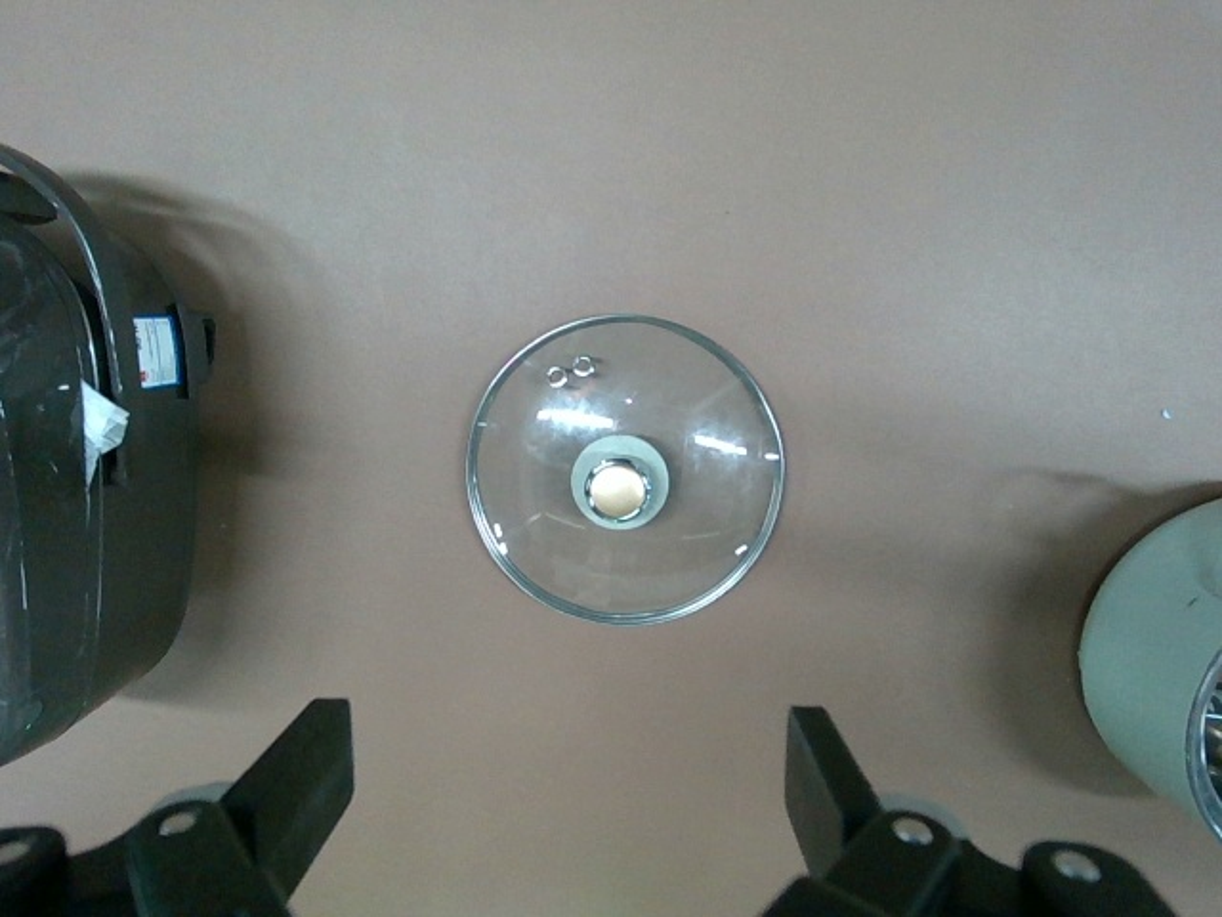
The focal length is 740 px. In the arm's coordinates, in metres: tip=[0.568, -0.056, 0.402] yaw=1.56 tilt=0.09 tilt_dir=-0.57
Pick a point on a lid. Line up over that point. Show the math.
Lid: at (625, 457)
Going straight down, the gripper lands at: (625, 476)
Error right in the picture: about 0.000 m
Error up in the picture: about 0.011 m
Picture right, in the arm's axes = (cos(yaw), sin(yaw)) = (cos(1.56), sin(1.56)) = (0.011, 1.000)
Picture up, in the arm's axes = (-sin(yaw), cos(yaw)) = (-1.000, 0.011)
Move = error right * picture right + error up * picture up = 0.000 * (0.011, 1.000) + 0.011 * (-1.000, 0.011) = (-0.011, 0.000) m
New position = tip + move = (0.568, -0.056) + (-0.011, 0.000) = (0.557, -0.056) m
Length of the move = sqrt((-0.011)^2 + 0.000^2) = 0.011 m
Lined up before the move (within 0.02 m)? 0.011 < 0.02, so yes
